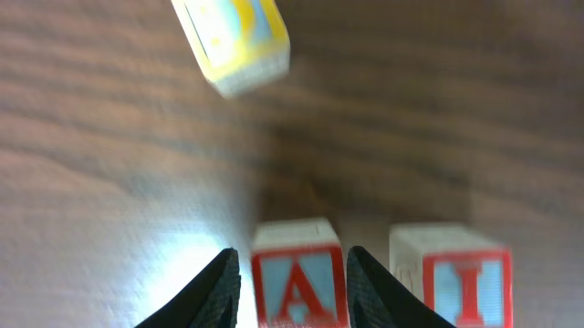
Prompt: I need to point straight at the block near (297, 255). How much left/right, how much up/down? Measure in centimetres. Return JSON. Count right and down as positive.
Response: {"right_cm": 0.3, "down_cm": -0.5}

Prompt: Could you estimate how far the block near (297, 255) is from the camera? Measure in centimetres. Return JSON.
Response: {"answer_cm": 9.4}

